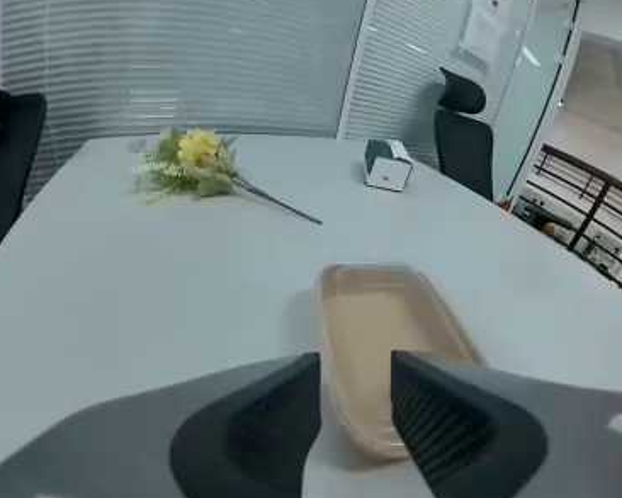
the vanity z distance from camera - no vanity visible
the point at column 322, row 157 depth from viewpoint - 66.3 cm
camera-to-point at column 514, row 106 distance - 122.4 cm
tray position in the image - column 390, row 320
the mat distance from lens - no mat in this image
